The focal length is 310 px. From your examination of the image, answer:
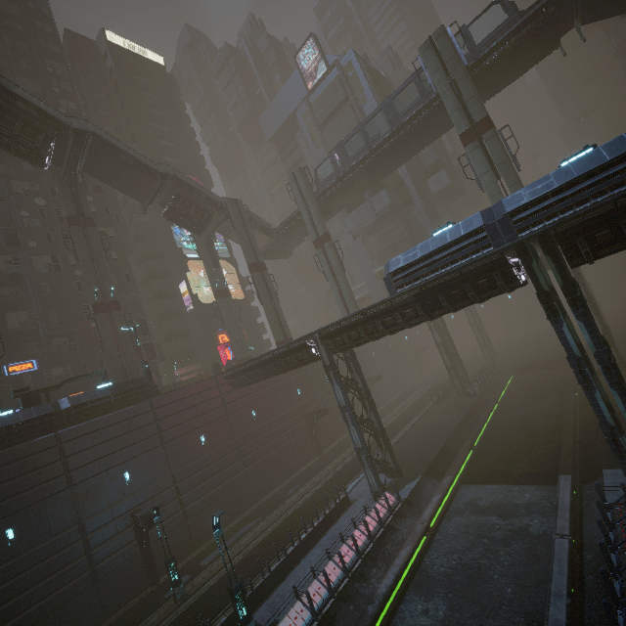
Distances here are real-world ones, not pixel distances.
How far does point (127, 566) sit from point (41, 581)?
4572mm

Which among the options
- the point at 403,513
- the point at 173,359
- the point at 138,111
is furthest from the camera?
the point at 138,111

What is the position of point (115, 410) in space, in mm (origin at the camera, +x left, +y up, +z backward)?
(14935, -7375, -23719)

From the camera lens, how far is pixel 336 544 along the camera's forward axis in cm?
1645

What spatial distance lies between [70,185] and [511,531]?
1707 inches

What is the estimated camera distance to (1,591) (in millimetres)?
16938

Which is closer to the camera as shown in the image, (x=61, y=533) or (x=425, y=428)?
(x=61, y=533)

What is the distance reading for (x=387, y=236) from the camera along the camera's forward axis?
43.7m

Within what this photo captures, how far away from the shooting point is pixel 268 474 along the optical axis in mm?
30188

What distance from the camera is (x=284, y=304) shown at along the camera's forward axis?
76000 mm

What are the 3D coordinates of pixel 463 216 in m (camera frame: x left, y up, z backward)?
(-24.97, 16.03, -52.06)

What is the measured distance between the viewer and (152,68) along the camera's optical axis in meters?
52.2

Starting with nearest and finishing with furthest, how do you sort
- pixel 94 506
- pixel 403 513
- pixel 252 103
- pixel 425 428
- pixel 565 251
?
pixel 565 251 → pixel 403 513 → pixel 94 506 → pixel 425 428 → pixel 252 103

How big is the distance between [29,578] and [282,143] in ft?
206

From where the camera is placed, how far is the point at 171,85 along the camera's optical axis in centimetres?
5828

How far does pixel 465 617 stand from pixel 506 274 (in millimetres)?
14195

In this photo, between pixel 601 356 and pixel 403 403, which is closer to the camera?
pixel 601 356

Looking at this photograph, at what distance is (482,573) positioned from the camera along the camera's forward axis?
14.0m

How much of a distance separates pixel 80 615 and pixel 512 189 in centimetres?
3905

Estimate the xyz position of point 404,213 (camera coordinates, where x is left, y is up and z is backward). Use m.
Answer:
(-12.13, 13.16, -41.50)

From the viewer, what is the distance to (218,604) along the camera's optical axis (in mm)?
16828

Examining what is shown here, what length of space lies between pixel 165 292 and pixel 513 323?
216ft
